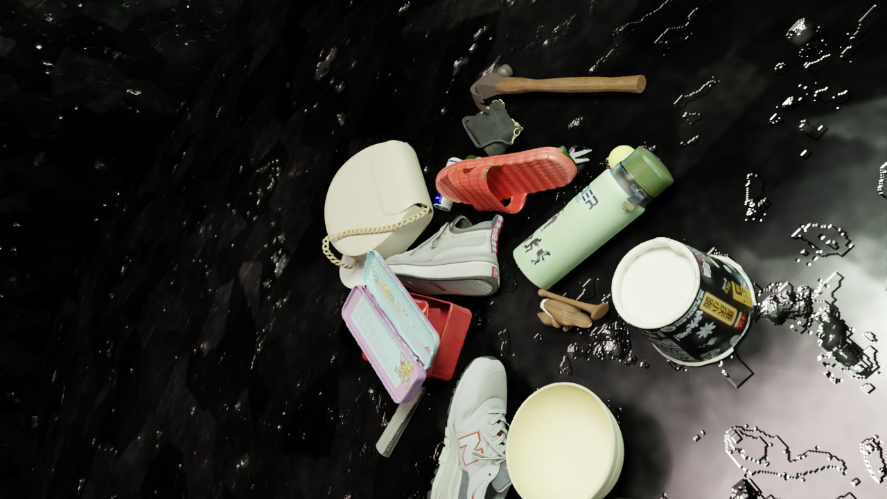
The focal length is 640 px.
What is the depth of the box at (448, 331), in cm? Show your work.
Edges: (442, 299), (442, 380)
Actual size across the view ≈ 13.3 cm
Size in the image = 380 - 299 = 81 px
Distance from the camera = focal length × actual size / size in the image = 640 × 13.3 / 81 = 105.1 cm
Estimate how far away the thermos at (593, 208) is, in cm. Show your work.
Edges: (525, 276), (659, 159)
Actual size across the view ≈ 24.4 cm
Size in the image = √((659 - 525)² + (276 - 159)²) = 178 px
Distance from the camera = focal length × actual size / size in the image = 640 × 24.4 / 178 = 87.7 cm
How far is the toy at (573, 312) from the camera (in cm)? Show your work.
Edges: (537, 293), (609, 309)
Actual size across the view ≈ 10.0 cm
Size in the image = √((609 - 537)² + (309 - 293)²) = 74 px
Distance from the camera = focal length × actual size / size in the image = 640 × 10.0 / 74 = 86.5 cm
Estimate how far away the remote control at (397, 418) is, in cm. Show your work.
Edges: (421, 386), (382, 456)
Actual size across the view ≈ 13.2 cm
Size in the image = √((421 - 382)² + (456 - 386)²) = 80 px
Distance from the camera = focal length × actual size / size in the image = 640 × 13.2 / 80 = 105.6 cm
